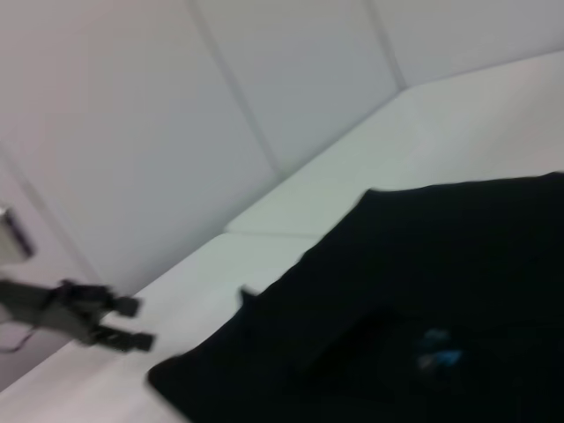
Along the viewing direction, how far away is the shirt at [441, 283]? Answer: approximately 49.6 cm
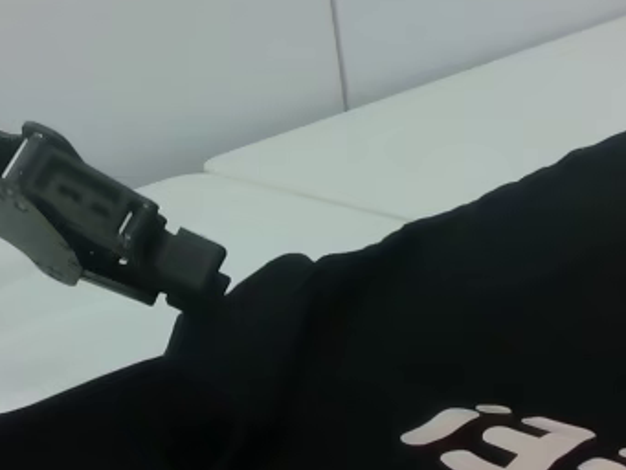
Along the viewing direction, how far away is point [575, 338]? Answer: approximately 50.9 cm
